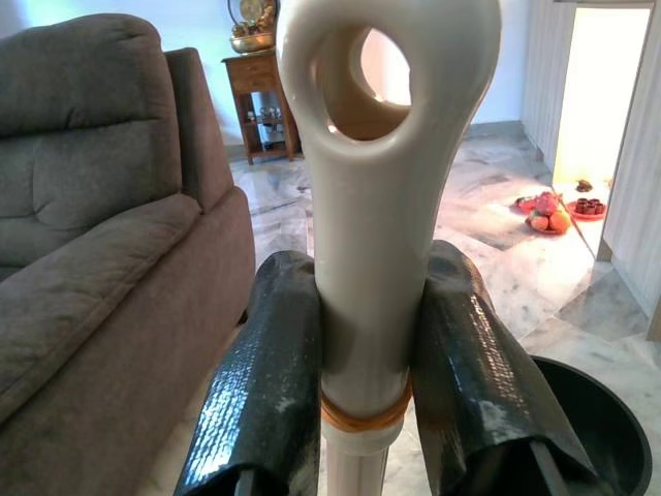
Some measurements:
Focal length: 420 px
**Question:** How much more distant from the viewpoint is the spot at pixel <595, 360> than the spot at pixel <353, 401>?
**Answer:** 97.2 cm

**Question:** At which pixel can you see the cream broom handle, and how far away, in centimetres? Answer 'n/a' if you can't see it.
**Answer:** <377, 206>, 6.5 cm

